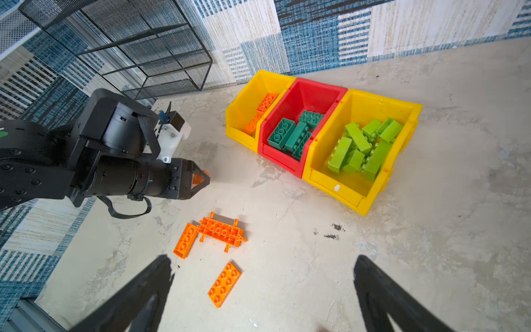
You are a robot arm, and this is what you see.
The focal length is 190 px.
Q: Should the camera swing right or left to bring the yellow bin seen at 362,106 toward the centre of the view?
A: Right
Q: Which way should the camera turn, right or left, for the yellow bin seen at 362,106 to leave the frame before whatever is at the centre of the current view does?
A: Left
